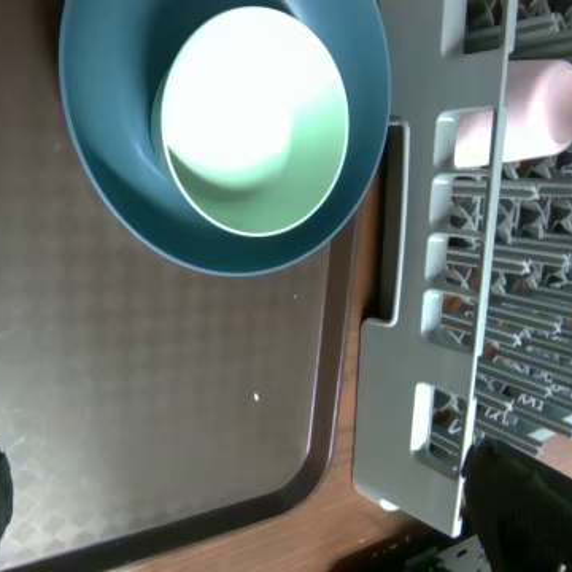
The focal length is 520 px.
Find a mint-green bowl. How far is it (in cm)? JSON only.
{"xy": [255, 118], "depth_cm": 32.2}
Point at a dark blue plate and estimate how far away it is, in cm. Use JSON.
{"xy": [104, 175], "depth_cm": 26.6}
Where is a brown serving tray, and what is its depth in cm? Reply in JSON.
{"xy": [88, 366], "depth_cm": 30.9}
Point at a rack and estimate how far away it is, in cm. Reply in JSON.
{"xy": [398, 382], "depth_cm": 39.3}
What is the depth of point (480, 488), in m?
0.087
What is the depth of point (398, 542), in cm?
50.5
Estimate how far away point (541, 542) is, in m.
0.071
